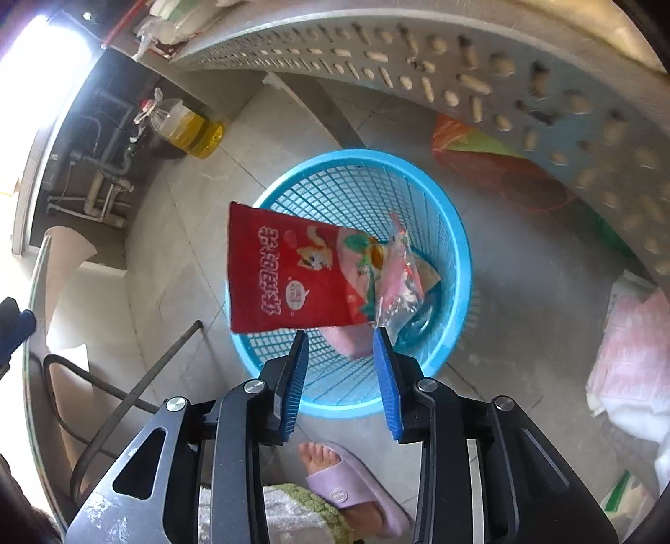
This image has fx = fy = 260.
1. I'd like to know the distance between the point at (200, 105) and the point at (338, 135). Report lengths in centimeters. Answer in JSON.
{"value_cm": 67.6}
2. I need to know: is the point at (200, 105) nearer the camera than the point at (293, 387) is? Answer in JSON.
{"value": false}
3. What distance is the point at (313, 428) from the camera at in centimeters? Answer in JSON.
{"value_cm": 45.0}
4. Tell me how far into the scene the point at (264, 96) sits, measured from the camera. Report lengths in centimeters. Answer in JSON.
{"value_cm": 72.9}
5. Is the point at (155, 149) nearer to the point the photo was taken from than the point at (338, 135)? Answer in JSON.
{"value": false}
